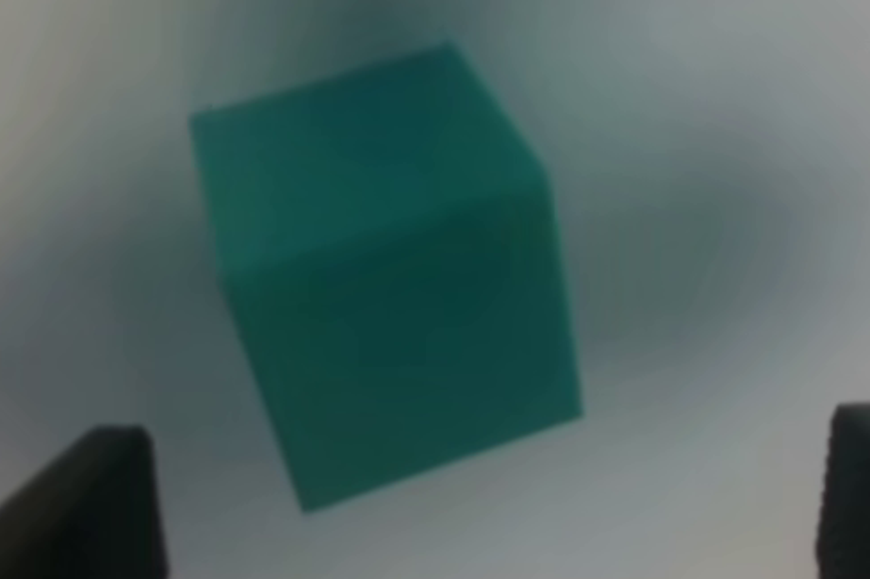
Q: What's the horizontal offset of the teal-green cube from the tool tip in this view? Use cm.
A: left 1.0
Q: wrist camera vertical offset from the gripper's centerline to the teal-green cube
Use cm.
A: up 1.9
Q: How far in the gripper's pointing direction does the teal-green cube lie beyond the fingertips? Use cm. Number only.
A: 3.1
